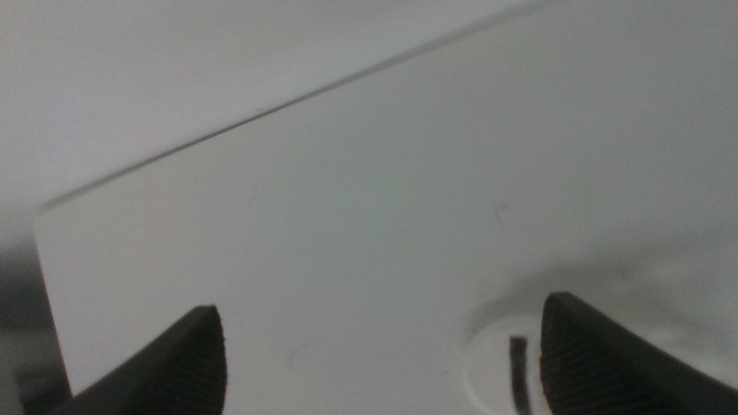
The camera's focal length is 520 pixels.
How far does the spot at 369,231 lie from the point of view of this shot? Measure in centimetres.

About 33.1 cm.

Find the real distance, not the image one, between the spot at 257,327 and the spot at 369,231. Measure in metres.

About 0.094 m.

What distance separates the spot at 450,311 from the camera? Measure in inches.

About 12.1 in.

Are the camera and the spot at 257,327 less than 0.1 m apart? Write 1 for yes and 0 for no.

0

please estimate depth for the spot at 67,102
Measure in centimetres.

About 28.0 cm.

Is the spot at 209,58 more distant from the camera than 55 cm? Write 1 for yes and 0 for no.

0

